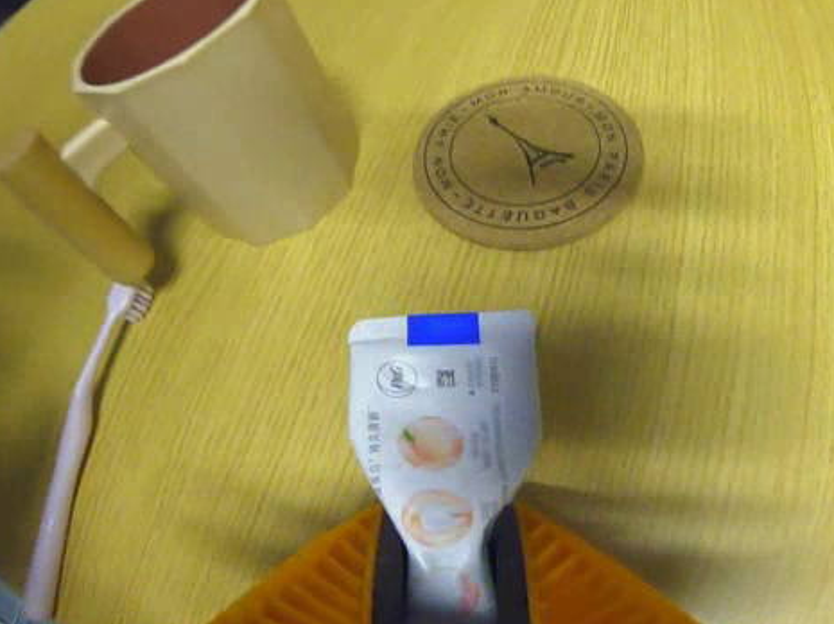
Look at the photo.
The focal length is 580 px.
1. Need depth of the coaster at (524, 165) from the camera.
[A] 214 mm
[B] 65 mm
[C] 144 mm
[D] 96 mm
A
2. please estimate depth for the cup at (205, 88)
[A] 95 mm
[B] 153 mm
B
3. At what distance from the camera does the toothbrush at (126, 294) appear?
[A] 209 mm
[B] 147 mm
A
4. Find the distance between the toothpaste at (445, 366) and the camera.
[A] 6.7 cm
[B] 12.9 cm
B
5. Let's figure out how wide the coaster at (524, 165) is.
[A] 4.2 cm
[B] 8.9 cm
B
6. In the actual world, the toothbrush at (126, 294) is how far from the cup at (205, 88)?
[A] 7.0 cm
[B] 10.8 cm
B
